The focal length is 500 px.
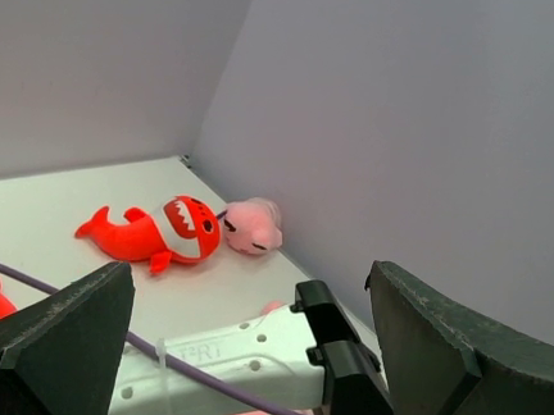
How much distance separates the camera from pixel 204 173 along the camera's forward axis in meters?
1.167

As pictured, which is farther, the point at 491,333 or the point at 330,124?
the point at 330,124

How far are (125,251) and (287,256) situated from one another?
351mm

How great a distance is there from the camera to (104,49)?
82.6cm

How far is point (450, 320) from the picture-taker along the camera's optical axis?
0.096 meters

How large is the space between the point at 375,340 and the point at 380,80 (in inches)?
18.09

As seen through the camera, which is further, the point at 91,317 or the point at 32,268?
the point at 32,268

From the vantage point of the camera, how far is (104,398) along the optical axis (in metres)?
0.124

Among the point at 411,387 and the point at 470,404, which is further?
the point at 411,387

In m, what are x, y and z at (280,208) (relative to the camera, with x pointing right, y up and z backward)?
(0.006, -0.002, -1.049)

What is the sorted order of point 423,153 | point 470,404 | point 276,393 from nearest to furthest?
1. point 470,404
2. point 276,393
3. point 423,153

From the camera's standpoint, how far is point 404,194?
879mm

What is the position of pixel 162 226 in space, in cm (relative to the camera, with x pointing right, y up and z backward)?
(-18.0, -2.9, -78.6)

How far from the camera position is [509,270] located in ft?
2.608

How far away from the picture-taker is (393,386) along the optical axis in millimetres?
125

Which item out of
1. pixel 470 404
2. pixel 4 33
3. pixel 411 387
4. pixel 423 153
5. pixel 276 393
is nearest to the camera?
pixel 470 404

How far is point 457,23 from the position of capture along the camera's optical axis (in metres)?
0.772

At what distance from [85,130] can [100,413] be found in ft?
2.827

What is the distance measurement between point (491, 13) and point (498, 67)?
0.078 m

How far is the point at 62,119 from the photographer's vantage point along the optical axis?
0.853 m

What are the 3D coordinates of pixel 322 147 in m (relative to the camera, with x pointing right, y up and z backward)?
(0.087, 0.113, -0.963)

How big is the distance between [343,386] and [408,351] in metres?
0.239

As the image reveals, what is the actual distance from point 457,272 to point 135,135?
65.9 cm
